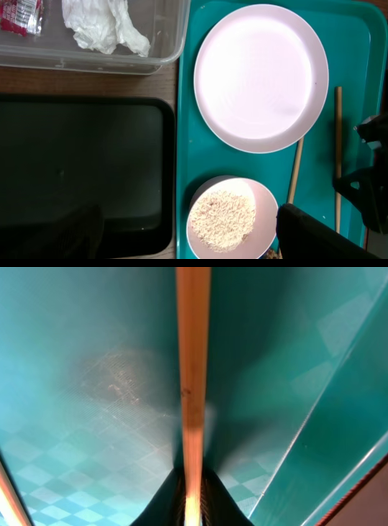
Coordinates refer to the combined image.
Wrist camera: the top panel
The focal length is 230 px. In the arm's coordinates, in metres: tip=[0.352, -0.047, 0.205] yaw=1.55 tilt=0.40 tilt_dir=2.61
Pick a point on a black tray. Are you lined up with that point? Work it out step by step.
Black tray: pixel (61, 173)
Going straight down, the gripper lands at: (157, 139)
Gap right in the picture: about -0.116 m
Gap up in the picture: about -0.039 m
Picture right, in the arm's axes = (cos(yaw), sin(yaw)) = (cos(1.55), sin(1.55)) = (0.021, 1.000)
Picture up, in the arm's axes = (-sin(yaw), cos(yaw)) = (-1.000, 0.021)
Move = gap right * picture right + gap up * picture up = -0.116 * (0.021, 1.000) + (-0.039) * (-1.000, 0.021) = (0.037, -0.117) m
Target = tip + move = (0.352, -0.047) + (0.037, -0.117) = (0.389, -0.164) m
Distance to move = sqrt(0.037^2 + (-0.117)^2) = 0.123 m
Lined up (within 0.02 m)? 0.123 >= 0.02, so no
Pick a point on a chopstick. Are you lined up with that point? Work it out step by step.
Chopstick: pixel (338, 122)
Going straight down, the gripper lands at: (157, 139)
Gap right in the picture: about 0.268 m
Gap up in the picture: about 0.021 m
Picture right, in the arm's axes = (cos(yaw), sin(yaw)) = (cos(1.55), sin(1.55)) = (0.021, 1.000)
Picture up, in the arm's axes = (-sin(yaw), cos(yaw)) = (-1.000, 0.021)
Move = gap right * picture right + gap up * picture up = 0.268 * (0.021, 1.000) + 0.021 * (-1.000, 0.021) = (-0.015, 0.268) m
Target = tip + move = (0.352, -0.047) + (-0.015, 0.268) = (0.337, 0.221) m
Distance to move = sqrt((-0.015)^2 + 0.268^2) = 0.268 m
Lined up (within 0.02 m)? 0.268 >= 0.02, so no
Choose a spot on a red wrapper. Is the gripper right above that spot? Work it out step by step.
Red wrapper: pixel (5, 13)
Going straight down, the gripper lands at: (157, 139)
Gap right in the picture: about -0.148 m
Gap up in the picture: about 0.131 m
Picture right, in the arm's axes = (cos(yaw), sin(yaw)) = (cos(1.55), sin(1.55)) = (0.021, 1.000)
Picture up, in the arm's axes = (-sin(yaw), cos(yaw)) = (-1.000, 0.021)
Move = gap right * picture right + gap up * picture up = -0.148 * (0.021, 1.000) + 0.131 * (-1.000, 0.021) = (-0.134, -0.145) m
Target = tip + move = (0.352, -0.047) + (-0.134, -0.145) = (0.218, -0.192) m
Distance to move = sqrt((-0.134)^2 + (-0.145)^2) = 0.197 m
Lined up (within 0.02 m)? 0.197 >= 0.02, so no
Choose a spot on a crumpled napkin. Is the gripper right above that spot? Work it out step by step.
Crumpled napkin: pixel (104, 28)
Going straight down, the gripper lands at: (157, 139)
Gap right in the picture: about -0.056 m
Gap up in the picture: about 0.123 m
Picture right, in the arm's axes = (cos(yaw), sin(yaw)) = (cos(1.55), sin(1.55)) = (0.021, 1.000)
Picture up, in the arm's axes = (-sin(yaw), cos(yaw)) = (-1.000, 0.021)
Move = gap right * picture right + gap up * picture up = -0.056 * (0.021, 1.000) + 0.123 * (-1.000, 0.021) = (-0.124, -0.053) m
Target = tip + move = (0.352, -0.047) + (-0.124, -0.053) = (0.228, -0.100) m
Distance to move = sqrt((-0.124)^2 + (-0.053)^2) = 0.135 m
Lined up (within 0.02 m)? 0.135 >= 0.02, so no
